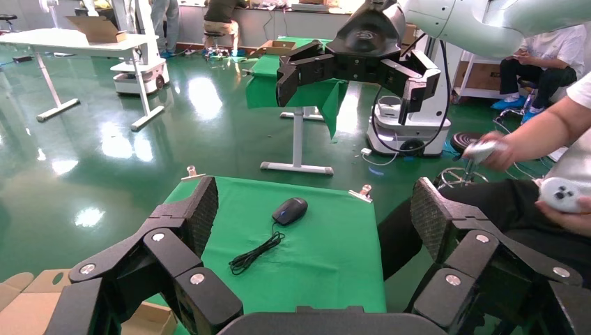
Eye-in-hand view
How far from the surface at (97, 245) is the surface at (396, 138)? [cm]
205 cm
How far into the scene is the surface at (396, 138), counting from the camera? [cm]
229 cm
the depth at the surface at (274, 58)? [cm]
202 cm
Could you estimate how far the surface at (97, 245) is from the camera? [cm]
161 cm
